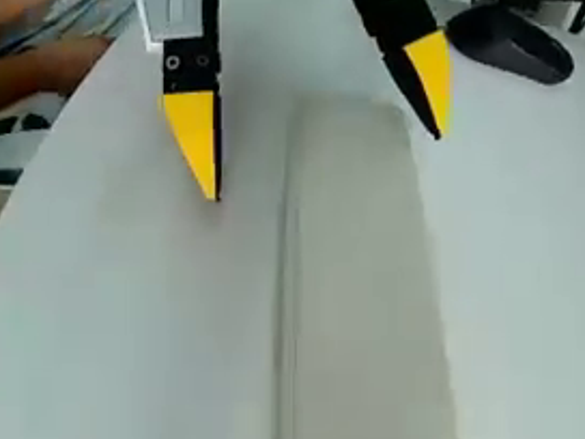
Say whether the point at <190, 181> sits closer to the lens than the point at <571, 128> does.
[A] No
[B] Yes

[B] Yes

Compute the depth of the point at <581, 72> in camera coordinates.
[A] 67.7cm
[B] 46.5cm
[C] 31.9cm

[C] 31.9cm

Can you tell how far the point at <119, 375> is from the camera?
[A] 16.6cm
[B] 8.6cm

[A] 16.6cm

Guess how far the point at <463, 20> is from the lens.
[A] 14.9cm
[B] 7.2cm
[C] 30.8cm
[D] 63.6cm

[C] 30.8cm

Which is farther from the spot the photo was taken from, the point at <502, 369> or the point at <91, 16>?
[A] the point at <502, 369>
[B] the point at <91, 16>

[B] the point at <91, 16>

